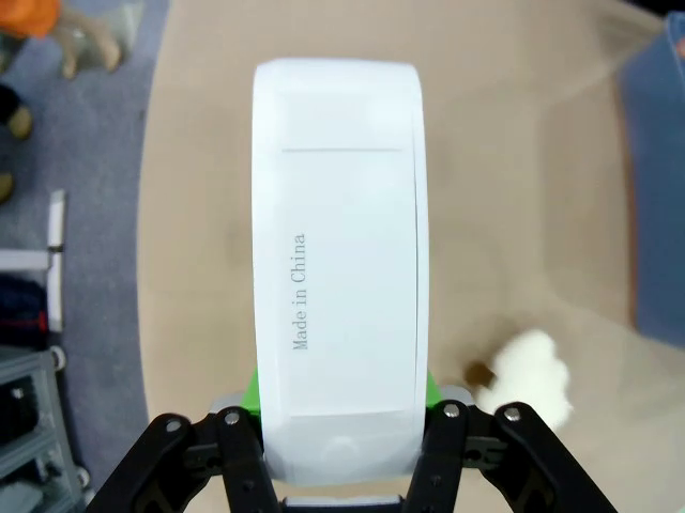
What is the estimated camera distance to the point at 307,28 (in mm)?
273

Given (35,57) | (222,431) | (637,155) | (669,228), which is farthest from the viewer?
(35,57)

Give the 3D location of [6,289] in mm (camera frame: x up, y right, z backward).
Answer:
(-89, -1108, -935)

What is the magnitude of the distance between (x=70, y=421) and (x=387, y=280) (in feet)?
5.018

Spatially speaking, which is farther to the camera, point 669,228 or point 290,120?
point 669,228

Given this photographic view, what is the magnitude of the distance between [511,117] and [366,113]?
8.92 inches

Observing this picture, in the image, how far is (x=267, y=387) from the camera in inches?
4.13

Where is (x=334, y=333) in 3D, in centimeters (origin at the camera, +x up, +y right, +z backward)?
(-2.0, -0.2, -10.5)

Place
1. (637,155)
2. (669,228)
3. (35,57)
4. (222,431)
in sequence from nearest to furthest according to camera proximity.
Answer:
(222,431)
(669,228)
(637,155)
(35,57)

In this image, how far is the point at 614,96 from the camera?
10.77 inches

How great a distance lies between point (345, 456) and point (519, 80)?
30.3 centimetres

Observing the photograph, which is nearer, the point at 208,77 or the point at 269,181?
the point at 269,181

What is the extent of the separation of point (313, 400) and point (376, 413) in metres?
0.019

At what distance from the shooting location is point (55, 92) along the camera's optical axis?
3.580 feet

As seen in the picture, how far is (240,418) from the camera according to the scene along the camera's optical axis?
0.105m

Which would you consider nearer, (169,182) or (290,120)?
(290,120)

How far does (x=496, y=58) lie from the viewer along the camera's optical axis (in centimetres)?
27.3

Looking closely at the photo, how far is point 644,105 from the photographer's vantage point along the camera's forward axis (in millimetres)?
234

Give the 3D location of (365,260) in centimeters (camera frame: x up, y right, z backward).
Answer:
(0.1, 0.6, -10.5)

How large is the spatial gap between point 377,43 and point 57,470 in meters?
1.488

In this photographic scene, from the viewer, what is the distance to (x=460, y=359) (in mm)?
276

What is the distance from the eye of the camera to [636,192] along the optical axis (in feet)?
0.871

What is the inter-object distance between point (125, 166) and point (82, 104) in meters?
0.346
